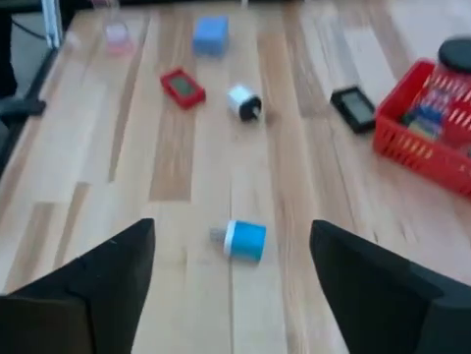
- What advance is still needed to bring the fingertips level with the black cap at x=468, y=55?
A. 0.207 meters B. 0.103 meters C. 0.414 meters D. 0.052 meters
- A.
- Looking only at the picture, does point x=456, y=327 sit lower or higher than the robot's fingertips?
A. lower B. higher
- A.
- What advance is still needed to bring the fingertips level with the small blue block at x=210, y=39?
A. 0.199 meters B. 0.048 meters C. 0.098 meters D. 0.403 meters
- D.
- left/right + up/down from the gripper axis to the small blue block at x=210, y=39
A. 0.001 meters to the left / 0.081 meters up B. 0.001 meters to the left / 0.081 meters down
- A.
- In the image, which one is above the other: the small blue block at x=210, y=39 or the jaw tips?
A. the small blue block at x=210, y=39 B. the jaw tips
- A.
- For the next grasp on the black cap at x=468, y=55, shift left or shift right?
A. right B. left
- A.
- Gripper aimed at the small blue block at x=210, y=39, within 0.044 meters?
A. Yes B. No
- B.
